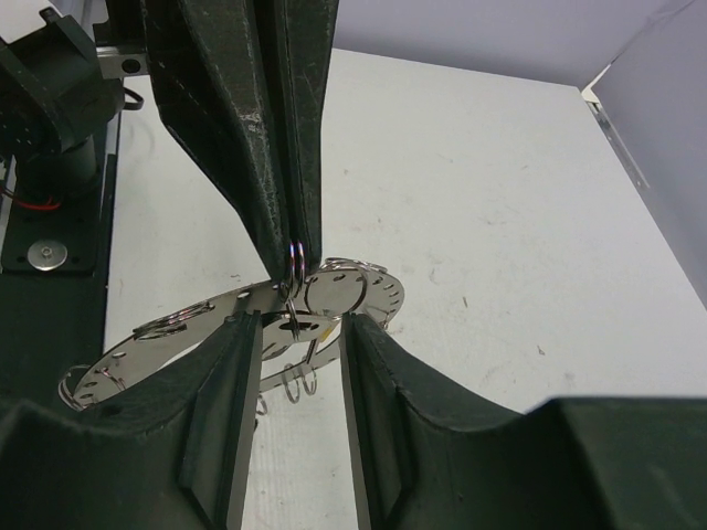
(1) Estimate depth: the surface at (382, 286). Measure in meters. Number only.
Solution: 0.165
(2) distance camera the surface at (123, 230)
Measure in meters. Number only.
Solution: 0.416
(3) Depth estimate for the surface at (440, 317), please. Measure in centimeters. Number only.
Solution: 49.1
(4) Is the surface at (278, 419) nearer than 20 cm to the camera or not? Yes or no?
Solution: no
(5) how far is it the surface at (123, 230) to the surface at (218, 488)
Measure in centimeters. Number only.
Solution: 38.7
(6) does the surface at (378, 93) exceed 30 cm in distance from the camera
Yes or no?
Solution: yes
